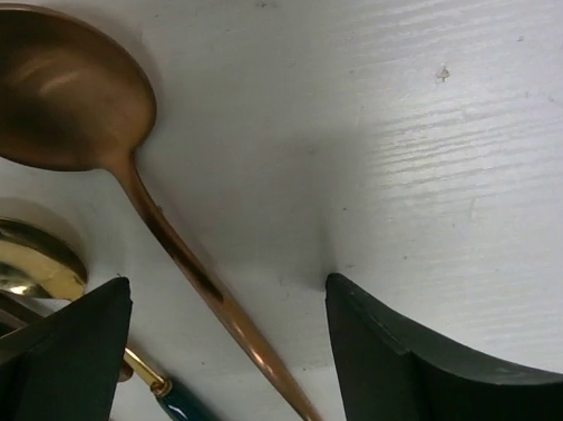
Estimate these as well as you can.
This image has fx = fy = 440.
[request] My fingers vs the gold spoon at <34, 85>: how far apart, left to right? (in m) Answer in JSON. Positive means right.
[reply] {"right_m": -0.045}
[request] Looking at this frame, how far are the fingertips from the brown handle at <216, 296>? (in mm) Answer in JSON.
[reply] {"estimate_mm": 6}
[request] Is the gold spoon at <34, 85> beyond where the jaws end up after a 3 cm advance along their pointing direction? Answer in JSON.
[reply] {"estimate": false}
